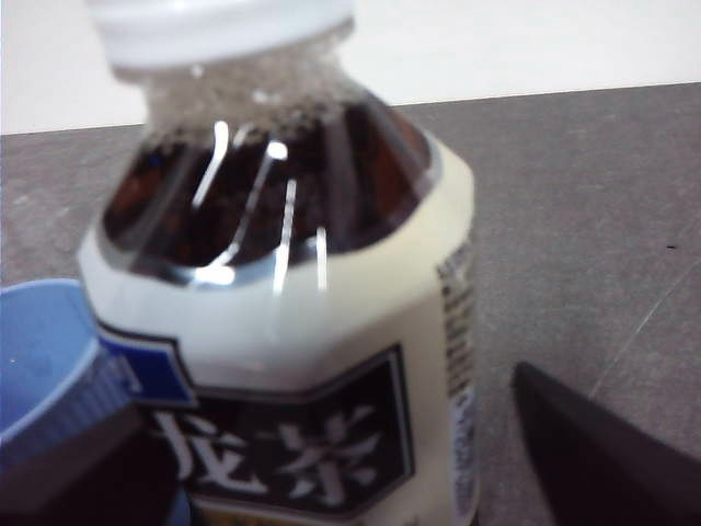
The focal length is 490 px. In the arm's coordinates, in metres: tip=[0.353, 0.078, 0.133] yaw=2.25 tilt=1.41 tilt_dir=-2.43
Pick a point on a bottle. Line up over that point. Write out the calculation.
Bottle: pixel (276, 256)
Where the gripper would land: (363, 379)
Gap right in the picture ≈ 0.000 m
Gap up in the picture ≈ -0.038 m (measured in the arm's xy plane; from this camera angle, the point appears above the landing spot)
Picture right, in the arm's axes = (cos(yaw), sin(yaw)) = (cos(2.25), sin(2.25)) = (-0.628, 0.778)
Picture up, in the arm's axes = (-sin(yaw), cos(yaw)) = (-0.778, -0.628)
Move = gap right * picture right + gap up * picture up = 0.000 * (-0.628, 0.778) + (-0.038) * (-0.778, -0.628) = (0.030, 0.024) m
Goal = tip + move = (0.353, 0.078) + (0.030, 0.024) = (0.383, 0.102) m
Distance to move = sqrt(0.030^2 + 0.024^2) = 0.038 m
Lined up already (within 0.02 m)? 0.038 >= 0.02, so no
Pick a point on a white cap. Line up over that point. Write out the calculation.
White cap: pixel (147, 33)
Where the gripper would land: (363, 379)
Gap right in the picture ≈ -0.007 m
Gap up in the picture ≈ -0.032 m (measured in the arm's xy plane; from this camera angle, the point appears above the landing spot)
Picture right, in the arm's axes = (cos(yaw), sin(yaw)) = (cos(2.25), sin(2.25)) = (-0.628, 0.778)
Picture up, in the arm's axes = (-sin(yaw), cos(yaw)) = (-0.778, -0.628)
Move = gap right * picture right + gap up * picture up = -0.007 * (-0.628, 0.778) + (-0.032) * (-0.778, -0.628) = (0.029, 0.015) m
Goal = tip + move = (0.353, 0.078) + (0.029, 0.015) = (0.382, 0.093) m
Distance to move = sqrt(0.029^2 + 0.015^2) = 0.033 m
Lined up already (within 0.02 m)? 0.033 >= 0.02, so no
